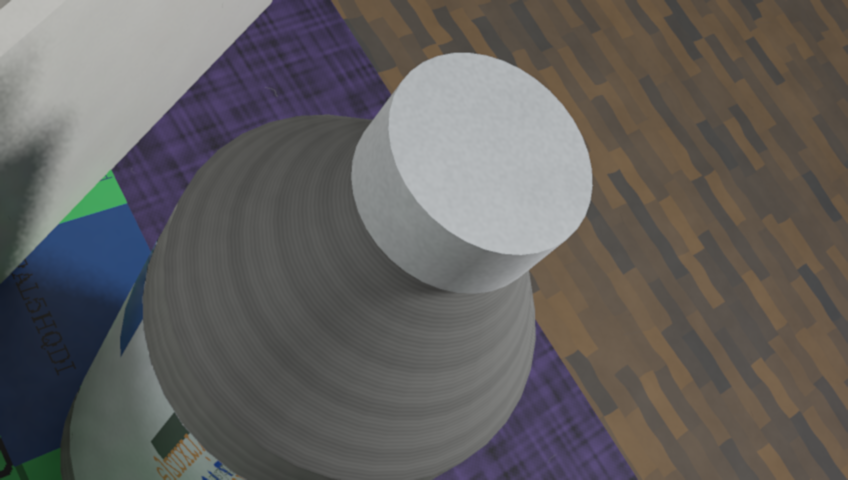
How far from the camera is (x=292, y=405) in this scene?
0.531 ft

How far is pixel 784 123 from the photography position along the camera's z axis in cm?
139.6

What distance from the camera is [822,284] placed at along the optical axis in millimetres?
1302

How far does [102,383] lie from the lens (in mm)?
213

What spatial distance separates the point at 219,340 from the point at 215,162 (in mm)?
32

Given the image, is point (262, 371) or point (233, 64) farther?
point (233, 64)

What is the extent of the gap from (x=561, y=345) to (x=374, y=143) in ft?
3.22

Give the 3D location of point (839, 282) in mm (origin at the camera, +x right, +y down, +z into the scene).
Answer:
(490, 50, 1315)

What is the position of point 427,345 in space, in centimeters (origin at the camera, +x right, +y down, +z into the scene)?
(0.1, 1.5, 15.8)

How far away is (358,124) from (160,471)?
2.87 inches

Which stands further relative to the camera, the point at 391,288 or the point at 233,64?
the point at 233,64

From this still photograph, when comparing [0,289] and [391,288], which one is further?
[0,289]

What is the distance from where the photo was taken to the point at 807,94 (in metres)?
1.44

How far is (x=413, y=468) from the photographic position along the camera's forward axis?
17.2 centimetres

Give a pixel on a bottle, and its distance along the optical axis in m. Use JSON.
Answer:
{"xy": [341, 292], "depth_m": 0.155}

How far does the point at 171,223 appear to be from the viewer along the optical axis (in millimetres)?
174

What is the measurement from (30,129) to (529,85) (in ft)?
0.32

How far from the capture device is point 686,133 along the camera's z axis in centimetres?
131.3
